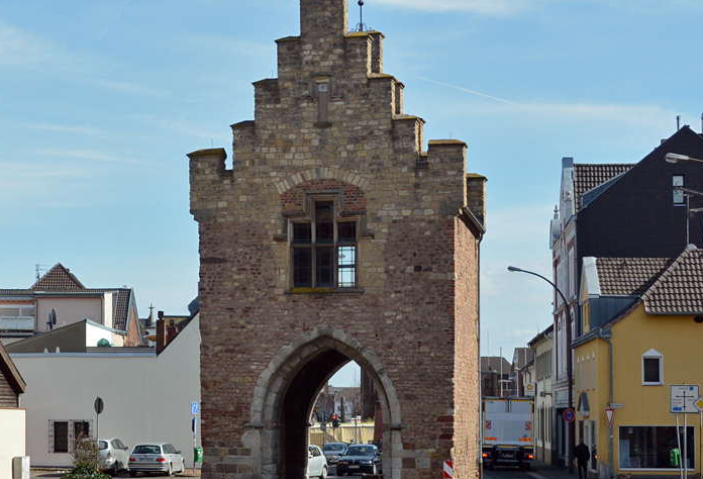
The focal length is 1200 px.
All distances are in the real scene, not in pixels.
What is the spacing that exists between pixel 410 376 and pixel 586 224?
32208 millimetres

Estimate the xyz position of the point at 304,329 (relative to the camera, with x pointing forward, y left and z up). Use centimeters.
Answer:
(3157, 124, -238)

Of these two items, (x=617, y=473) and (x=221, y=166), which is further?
(x=617, y=473)

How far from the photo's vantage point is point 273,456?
31779 millimetres

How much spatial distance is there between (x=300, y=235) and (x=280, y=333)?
8.80 ft

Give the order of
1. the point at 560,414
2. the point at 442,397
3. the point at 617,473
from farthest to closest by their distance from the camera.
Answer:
the point at 560,414
the point at 617,473
the point at 442,397

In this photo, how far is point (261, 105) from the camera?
32506mm

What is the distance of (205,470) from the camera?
3179 cm

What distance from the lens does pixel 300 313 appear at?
31661 millimetres

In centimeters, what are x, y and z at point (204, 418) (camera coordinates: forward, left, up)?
(3194, 391, -477)

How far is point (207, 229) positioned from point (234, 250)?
952mm

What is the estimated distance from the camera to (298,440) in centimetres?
3588

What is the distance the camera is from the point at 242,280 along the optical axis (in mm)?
32112

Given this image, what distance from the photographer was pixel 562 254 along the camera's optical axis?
7011 cm

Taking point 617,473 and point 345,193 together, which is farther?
point 617,473

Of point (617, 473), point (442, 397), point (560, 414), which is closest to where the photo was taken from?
point (442, 397)

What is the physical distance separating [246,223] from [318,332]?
354cm

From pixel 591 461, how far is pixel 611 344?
646 cm

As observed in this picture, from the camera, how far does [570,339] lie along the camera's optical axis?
52014 millimetres

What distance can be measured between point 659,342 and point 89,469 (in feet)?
71.6

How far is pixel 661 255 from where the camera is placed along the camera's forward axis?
60.7 metres

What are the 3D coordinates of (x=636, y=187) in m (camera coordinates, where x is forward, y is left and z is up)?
(60.40, -14.45, 2.63)

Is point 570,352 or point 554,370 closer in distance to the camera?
point 570,352
